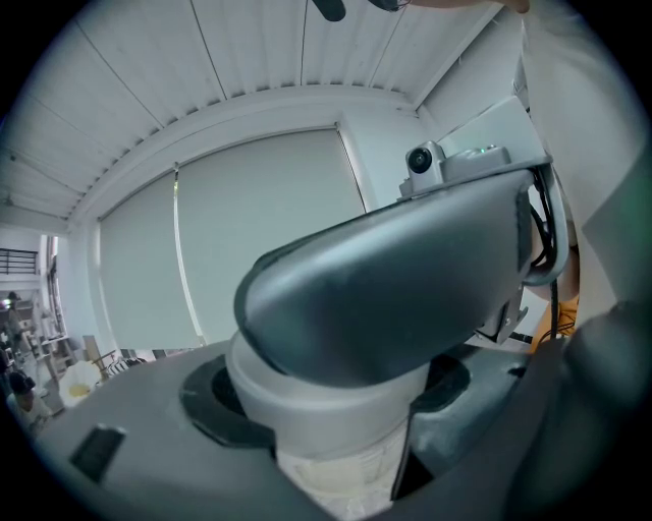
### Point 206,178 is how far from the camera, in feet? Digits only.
3.9

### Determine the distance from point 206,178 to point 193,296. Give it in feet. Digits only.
3.8

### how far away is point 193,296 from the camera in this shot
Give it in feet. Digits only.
3.7

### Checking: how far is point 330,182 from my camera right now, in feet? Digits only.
4.6

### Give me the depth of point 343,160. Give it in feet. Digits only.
4.7

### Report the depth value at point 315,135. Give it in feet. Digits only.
4.6

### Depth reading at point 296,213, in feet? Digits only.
4.4

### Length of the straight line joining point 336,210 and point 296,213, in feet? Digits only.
1.2

